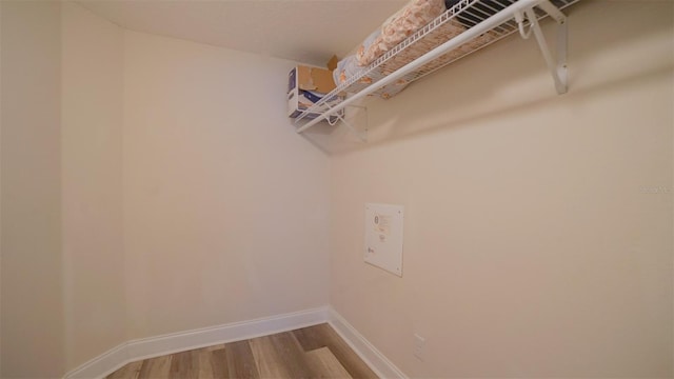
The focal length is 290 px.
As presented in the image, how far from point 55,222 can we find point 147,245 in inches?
20.7

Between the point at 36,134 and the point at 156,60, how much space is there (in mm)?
869

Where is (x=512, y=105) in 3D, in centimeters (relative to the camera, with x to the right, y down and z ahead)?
(68, -32, 110)

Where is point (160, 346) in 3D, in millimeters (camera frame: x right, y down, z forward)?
(-1250, 1115, 2029)

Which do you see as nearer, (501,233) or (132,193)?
(501,233)

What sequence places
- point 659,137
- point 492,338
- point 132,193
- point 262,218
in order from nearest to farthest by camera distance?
point 659,137 < point 492,338 < point 132,193 < point 262,218

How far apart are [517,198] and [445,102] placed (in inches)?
22.8

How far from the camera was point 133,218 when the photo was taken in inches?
77.5

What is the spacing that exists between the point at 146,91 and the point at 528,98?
2259 millimetres

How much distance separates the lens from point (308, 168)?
2.48 meters

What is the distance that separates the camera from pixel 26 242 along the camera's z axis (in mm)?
1425

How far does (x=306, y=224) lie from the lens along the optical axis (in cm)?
248

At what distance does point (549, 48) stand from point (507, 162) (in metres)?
0.40

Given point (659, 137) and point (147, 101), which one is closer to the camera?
point (659, 137)

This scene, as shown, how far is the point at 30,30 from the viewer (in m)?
1.43

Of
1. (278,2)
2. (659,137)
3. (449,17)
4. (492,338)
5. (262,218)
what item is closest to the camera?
(659,137)

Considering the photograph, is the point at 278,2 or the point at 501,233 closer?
the point at 501,233

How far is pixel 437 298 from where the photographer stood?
56.7 inches

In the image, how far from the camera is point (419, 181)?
5.09 feet

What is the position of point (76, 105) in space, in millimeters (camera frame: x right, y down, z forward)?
(-1537, -494, 1689)

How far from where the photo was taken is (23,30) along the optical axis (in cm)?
140

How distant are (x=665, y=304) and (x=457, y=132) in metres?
0.87

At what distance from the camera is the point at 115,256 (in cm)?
189
